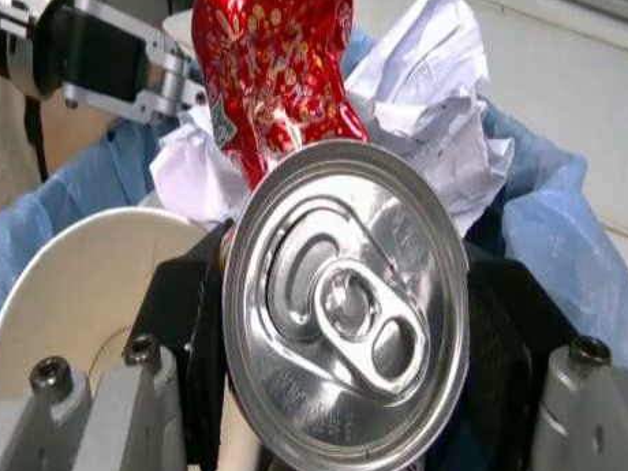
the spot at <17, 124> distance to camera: 107.9 centimeters
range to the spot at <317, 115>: 14.3 centimeters
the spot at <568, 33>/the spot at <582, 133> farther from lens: The spot at <568, 33>
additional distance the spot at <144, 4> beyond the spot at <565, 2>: 222.3 centimeters
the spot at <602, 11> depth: 65.8 centimeters
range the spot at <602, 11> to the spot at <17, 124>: 124.7 centimeters
